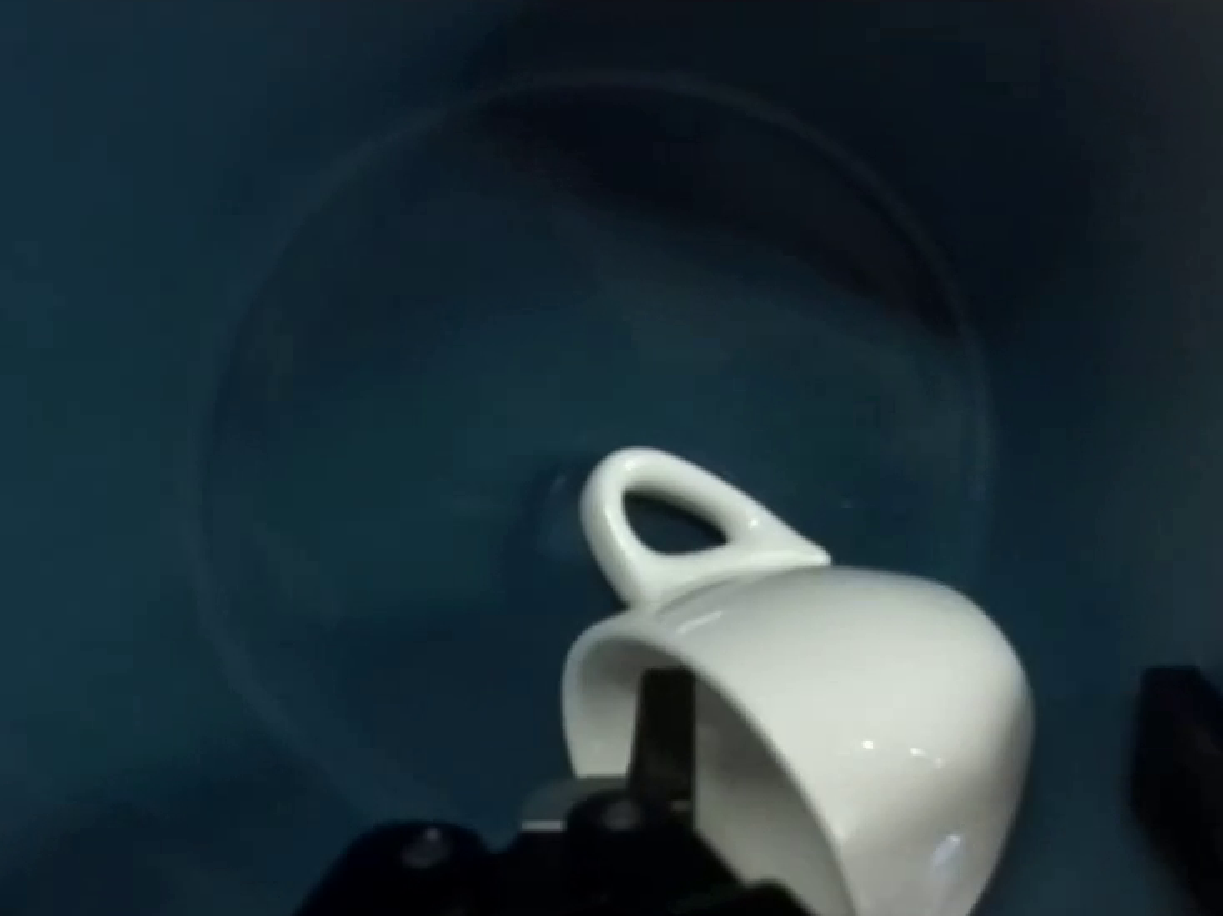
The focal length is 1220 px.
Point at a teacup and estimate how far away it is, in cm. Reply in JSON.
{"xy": [910, 693], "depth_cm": 15.5}
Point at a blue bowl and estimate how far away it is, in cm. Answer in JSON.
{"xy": [377, 310], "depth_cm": 16.3}
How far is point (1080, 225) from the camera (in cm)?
15.7
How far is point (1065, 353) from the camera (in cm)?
17.5
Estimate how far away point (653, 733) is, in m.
0.143
